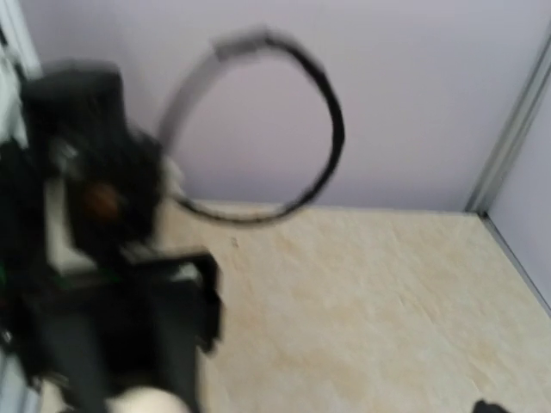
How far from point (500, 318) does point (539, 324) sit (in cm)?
7.2

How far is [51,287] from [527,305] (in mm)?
686

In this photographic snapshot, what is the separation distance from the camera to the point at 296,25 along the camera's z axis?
23.12 inches

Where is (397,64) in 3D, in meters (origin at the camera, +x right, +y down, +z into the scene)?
(0.195, -0.220, 0.649)

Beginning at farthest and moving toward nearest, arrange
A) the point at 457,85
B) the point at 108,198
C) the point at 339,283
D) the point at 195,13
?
the point at 457,85 → the point at 339,283 → the point at 195,13 → the point at 108,198

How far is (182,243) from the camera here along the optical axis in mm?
608

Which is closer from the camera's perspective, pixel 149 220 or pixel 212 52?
pixel 149 220

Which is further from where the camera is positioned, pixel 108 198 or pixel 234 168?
pixel 234 168

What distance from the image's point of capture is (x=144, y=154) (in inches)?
5.09

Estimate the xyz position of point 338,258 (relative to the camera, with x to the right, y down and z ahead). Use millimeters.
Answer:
(100, 76, 644)

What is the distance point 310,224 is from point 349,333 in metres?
0.21

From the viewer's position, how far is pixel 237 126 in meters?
0.67

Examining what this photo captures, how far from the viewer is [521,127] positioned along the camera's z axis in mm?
732

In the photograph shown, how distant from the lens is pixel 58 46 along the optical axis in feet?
1.79

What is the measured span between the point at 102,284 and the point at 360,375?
1.280 ft

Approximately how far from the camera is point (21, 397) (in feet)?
1.27

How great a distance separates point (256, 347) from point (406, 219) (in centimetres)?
38.9

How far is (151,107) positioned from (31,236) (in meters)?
0.40

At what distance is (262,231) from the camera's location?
0.66 m

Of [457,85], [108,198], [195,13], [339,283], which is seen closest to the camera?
[108,198]

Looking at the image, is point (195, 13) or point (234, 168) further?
point (234, 168)

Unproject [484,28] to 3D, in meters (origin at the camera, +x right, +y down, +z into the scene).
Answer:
(0.338, -0.283, 0.628)

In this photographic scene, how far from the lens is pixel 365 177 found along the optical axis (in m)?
0.78
